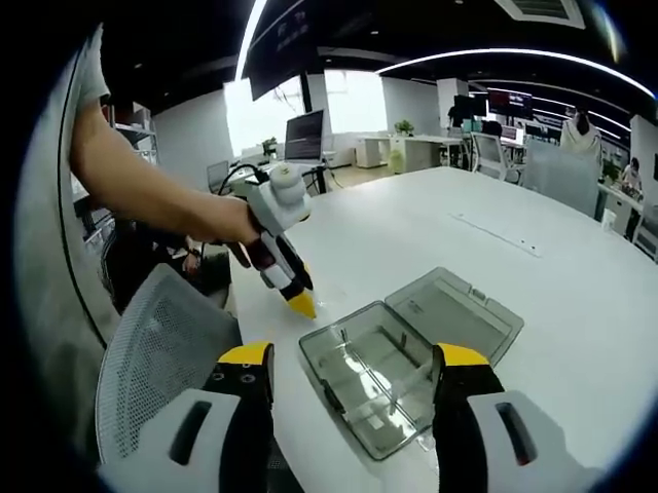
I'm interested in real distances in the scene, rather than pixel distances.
Euclidean the spot at (510, 164)–the spot at (527, 257) - 2008 mm.
Euclidean the spot at (413, 350)–the spot at (477, 102) - 4354 mm.
Euclidean the spot at (478, 177)–the spot at (489, 218) - 557 mm.
the spot at (415, 329) depth (from camera) - 241 mm.
viewer distance to the spot at (510, 164) - 1621 mm.
